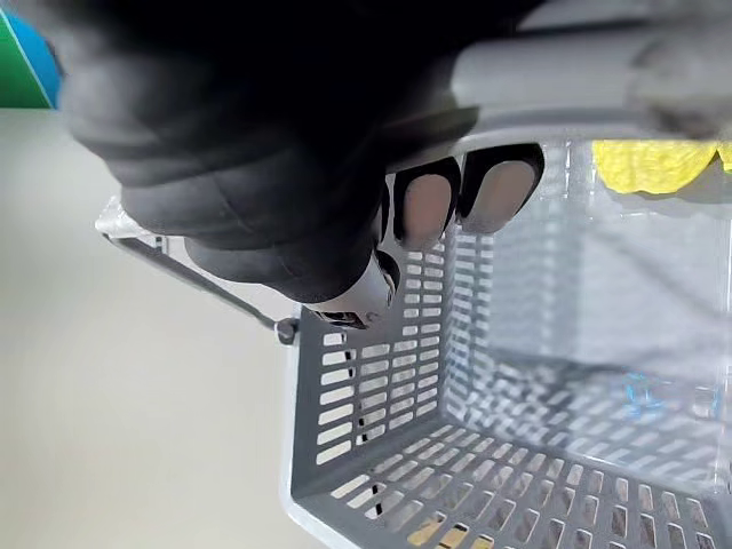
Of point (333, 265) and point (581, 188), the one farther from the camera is point (581, 188).
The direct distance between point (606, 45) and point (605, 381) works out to 11 inches.
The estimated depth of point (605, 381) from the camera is 10 inches.
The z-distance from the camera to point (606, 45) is 2 inches.
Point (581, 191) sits 11 inches from the camera.
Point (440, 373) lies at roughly 13 inches from the camera.
